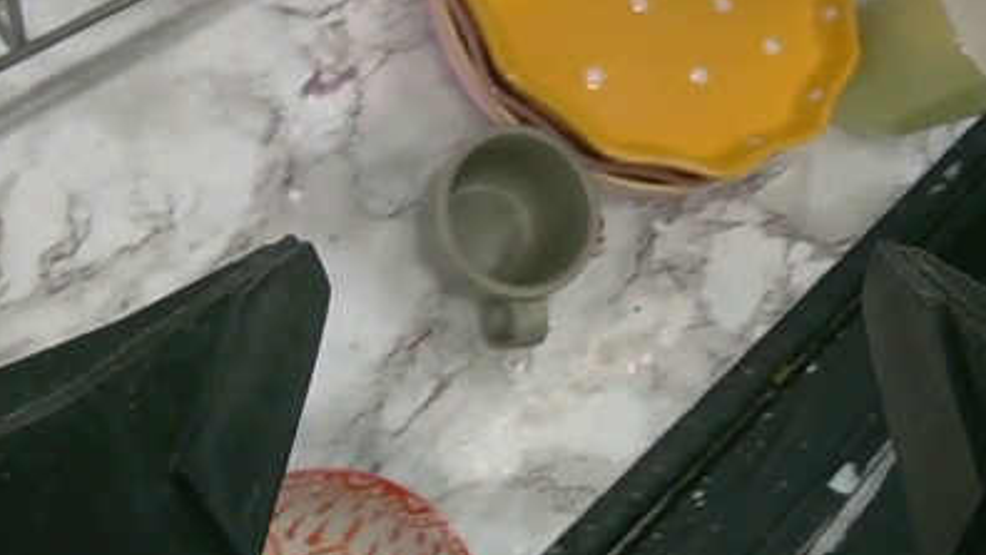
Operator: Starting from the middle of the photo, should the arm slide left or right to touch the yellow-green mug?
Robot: right
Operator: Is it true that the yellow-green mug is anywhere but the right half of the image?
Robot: no
